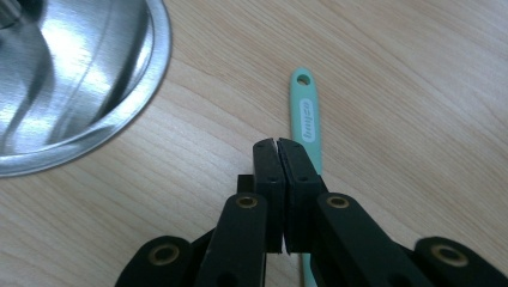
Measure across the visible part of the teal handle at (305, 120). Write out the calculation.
Physical size ~ 1.5 cm
Edge pixels: (292, 121), (319, 120)
Size in the image = sqrt((319 - 292)**2 + (121 - 120)**2) = 27 px
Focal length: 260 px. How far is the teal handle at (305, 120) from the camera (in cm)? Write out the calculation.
Depth = focal length * physical size / size in the image = 260 * 1.5 / 27 = 14.4 cm
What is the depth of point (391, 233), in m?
0.128
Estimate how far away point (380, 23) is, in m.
0.170
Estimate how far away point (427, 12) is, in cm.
17.8
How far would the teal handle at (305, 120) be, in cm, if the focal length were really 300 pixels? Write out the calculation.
Depth = focal length * physical size / size in the image = 300 * 1.5 / 27 = 16.7 cm
